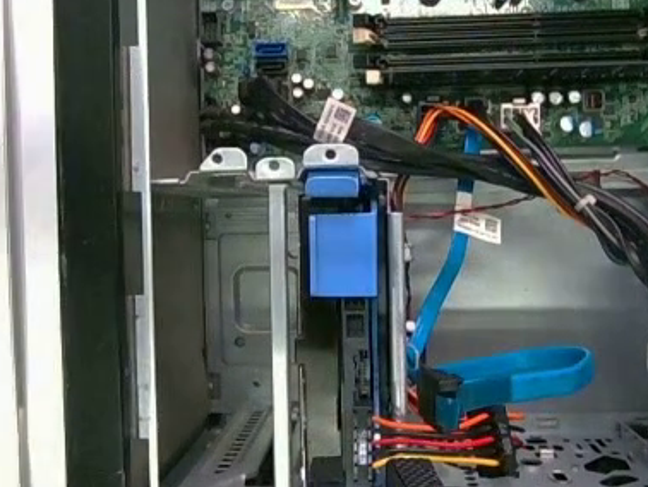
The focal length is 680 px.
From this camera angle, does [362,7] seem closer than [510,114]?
No

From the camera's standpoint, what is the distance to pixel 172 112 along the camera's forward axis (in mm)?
298

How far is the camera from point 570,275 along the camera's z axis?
0.365m

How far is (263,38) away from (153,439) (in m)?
0.222

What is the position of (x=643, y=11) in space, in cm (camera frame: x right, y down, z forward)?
(15.8, -11.5, 33.0)

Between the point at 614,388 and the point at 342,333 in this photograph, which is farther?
the point at 614,388

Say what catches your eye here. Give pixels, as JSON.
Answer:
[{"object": "flat blue cable", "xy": [508, 376]}]

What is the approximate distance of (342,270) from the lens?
0.215m

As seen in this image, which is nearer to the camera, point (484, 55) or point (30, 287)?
point (484, 55)

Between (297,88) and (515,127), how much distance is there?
0.110m

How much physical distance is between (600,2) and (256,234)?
0.706 feet

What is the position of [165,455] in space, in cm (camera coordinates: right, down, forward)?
(-6.4, 8.5, 27.5)

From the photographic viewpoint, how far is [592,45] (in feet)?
1.109

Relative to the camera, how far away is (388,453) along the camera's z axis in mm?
218

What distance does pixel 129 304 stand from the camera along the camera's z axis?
209 mm

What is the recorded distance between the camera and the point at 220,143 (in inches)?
13.85

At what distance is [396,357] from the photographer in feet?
0.742

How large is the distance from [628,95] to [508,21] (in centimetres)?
7.2
